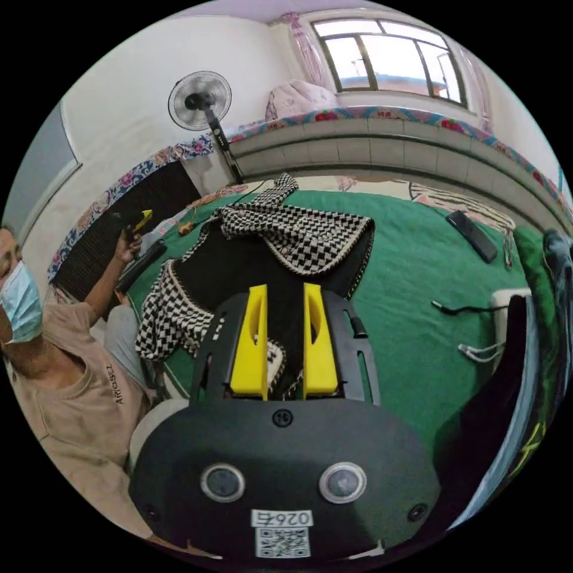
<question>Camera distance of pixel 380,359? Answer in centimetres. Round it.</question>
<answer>~25 cm</answer>
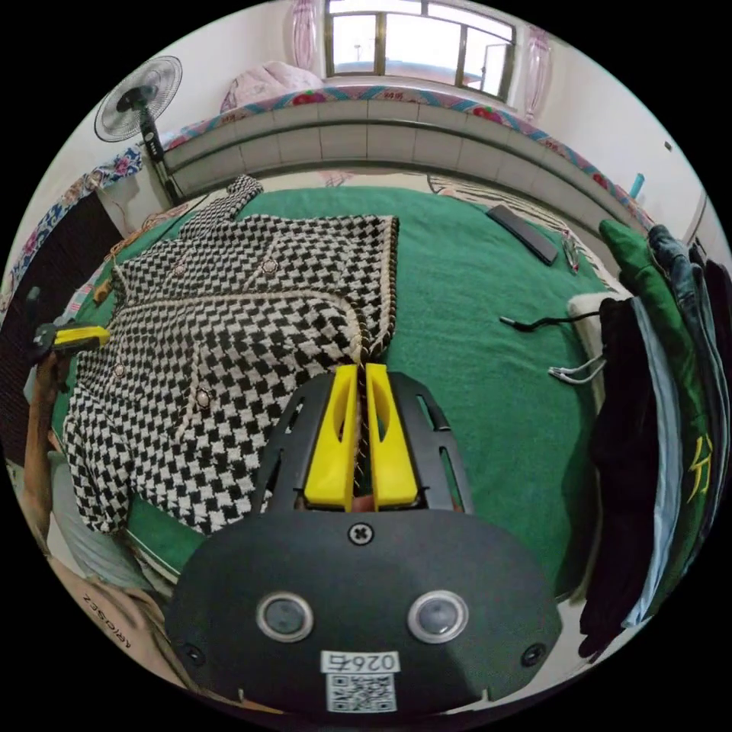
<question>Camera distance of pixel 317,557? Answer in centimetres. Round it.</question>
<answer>~4 cm</answer>
